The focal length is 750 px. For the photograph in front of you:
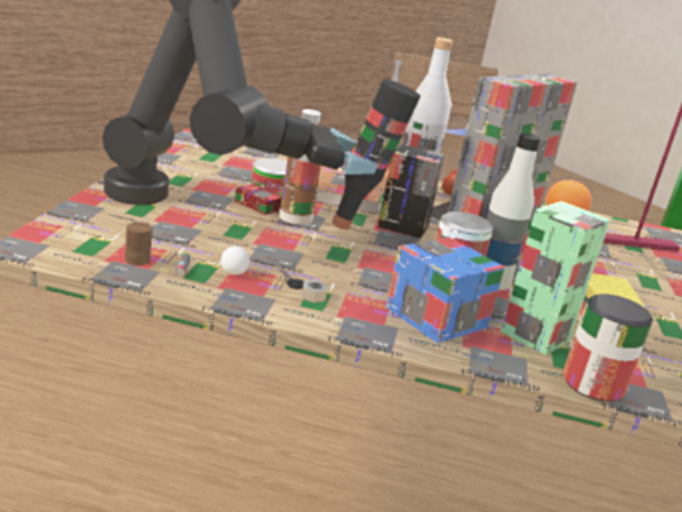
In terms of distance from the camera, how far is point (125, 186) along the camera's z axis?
119.9cm

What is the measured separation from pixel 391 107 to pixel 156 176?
43.8cm

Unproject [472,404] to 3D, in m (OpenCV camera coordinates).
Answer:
(0.407, 0.461, 2.349)

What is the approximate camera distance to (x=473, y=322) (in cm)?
99.6

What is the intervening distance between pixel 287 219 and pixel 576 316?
491 mm

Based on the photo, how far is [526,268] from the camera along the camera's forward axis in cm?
97.5

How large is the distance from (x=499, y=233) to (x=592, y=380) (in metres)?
0.288

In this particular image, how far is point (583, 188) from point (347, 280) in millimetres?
606

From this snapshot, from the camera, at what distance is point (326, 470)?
1955mm

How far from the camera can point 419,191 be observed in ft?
4.109

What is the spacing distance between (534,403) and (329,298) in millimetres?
299

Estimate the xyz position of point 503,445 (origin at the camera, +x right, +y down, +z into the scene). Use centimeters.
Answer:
(46.8, 54.5, 218.7)

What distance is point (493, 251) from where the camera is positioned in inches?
44.17

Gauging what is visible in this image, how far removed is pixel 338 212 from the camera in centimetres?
115.1

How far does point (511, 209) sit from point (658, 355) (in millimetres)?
278

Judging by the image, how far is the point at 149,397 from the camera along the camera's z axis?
2107mm

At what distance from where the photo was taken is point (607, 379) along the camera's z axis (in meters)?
0.885

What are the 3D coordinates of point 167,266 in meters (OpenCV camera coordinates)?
(-0.243, 0.015, 1.036)
